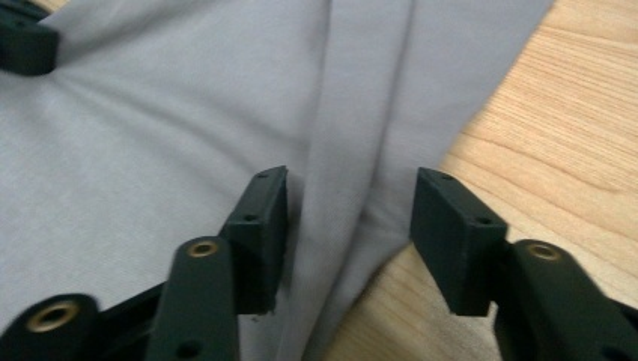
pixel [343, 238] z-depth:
3.6in
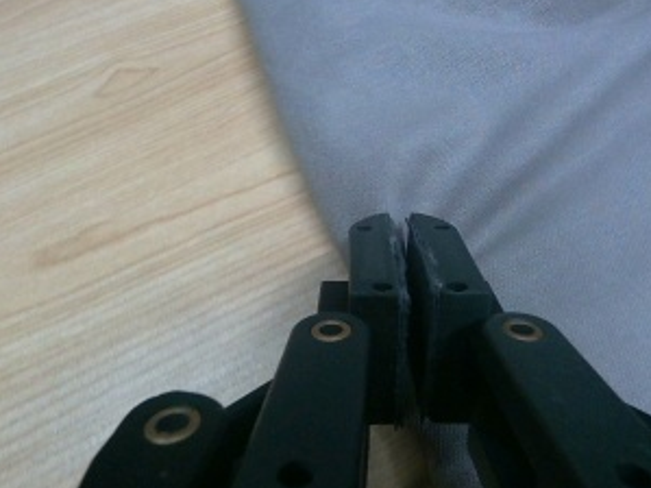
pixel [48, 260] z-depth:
5.1in
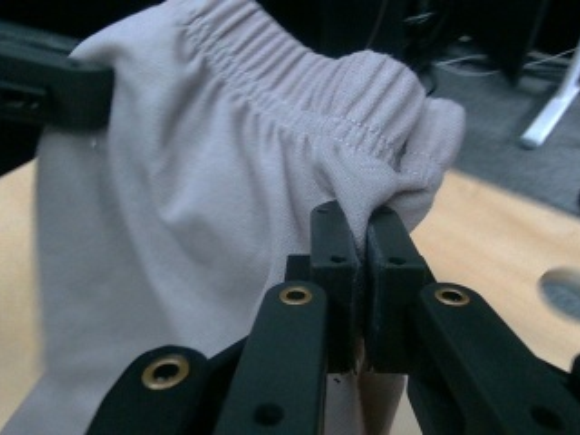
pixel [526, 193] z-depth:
49.8in
